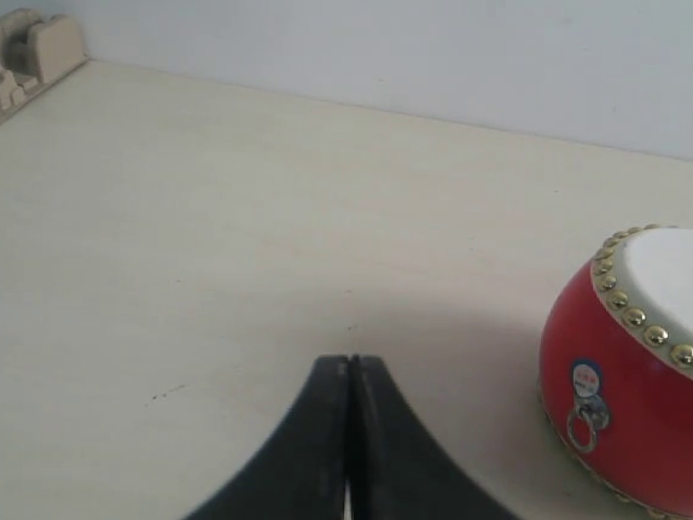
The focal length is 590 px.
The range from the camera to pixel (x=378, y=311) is 40.1 cm.
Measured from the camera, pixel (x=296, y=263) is 43.2 cm away.
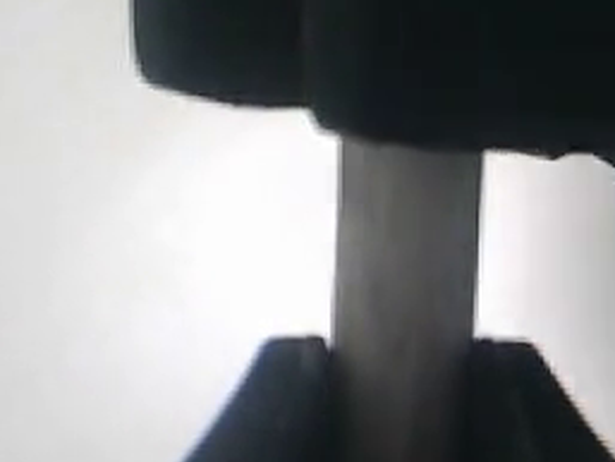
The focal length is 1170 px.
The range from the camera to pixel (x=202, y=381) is 45.4 cm.
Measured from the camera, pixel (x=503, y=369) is 10.9 cm away.
